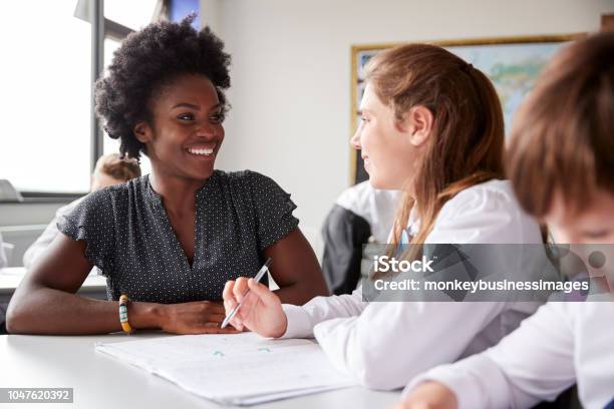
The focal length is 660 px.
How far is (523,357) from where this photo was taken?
81cm

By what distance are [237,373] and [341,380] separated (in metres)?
0.15

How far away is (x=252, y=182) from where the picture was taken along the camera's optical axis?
1.76 meters

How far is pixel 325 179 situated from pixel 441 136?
448cm

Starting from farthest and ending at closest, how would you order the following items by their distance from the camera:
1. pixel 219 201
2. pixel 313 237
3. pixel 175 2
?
pixel 175 2
pixel 313 237
pixel 219 201

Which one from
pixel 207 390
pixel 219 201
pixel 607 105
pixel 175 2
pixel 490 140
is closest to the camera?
pixel 607 105

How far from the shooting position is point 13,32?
13.5 feet

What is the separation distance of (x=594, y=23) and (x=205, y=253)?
4.42 meters

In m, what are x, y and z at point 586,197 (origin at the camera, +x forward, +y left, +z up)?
(0.67, -0.28, 0.01)

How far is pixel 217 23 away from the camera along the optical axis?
5.80 m

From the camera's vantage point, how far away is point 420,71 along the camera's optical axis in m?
1.13

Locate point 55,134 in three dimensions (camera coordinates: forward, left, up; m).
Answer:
(4.55, 1.73, 0.48)

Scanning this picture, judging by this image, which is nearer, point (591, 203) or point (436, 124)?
point (591, 203)

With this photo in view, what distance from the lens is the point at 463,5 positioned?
525 centimetres

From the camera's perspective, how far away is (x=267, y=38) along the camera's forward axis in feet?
18.7

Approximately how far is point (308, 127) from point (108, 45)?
1732 mm

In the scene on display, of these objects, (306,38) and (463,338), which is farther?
(306,38)

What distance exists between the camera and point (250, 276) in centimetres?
166

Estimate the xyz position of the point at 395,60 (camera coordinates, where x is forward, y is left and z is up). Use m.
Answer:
(1.16, -0.16, 0.25)

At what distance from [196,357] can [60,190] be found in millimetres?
3887

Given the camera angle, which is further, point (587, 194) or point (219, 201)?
point (219, 201)

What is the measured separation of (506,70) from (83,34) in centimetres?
319

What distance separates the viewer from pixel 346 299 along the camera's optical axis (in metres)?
1.32
